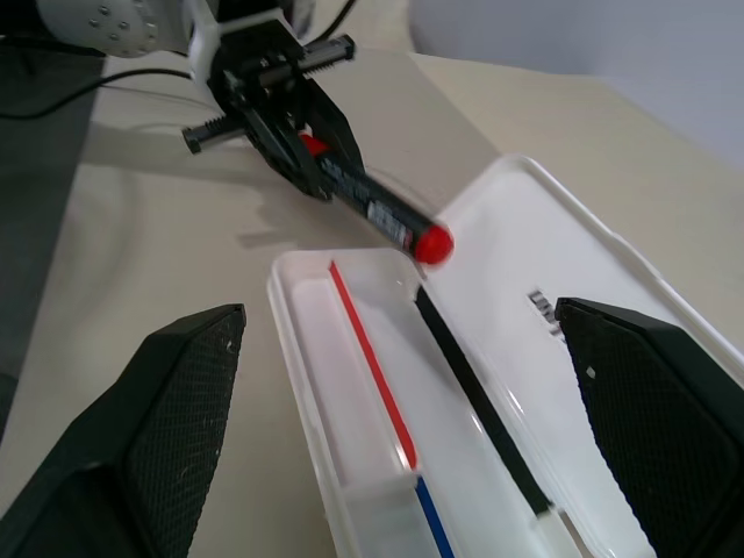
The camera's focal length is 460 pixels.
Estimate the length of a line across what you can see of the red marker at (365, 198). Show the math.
Actual span ~ 9.0 cm
Edge pixels: (317, 164), (448, 256)
Span in the image = sqrt((448 - 317)**2 + (256 - 164)**2) = 160 px
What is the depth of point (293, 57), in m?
0.252
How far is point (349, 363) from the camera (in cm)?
25.5
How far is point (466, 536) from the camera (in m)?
0.198
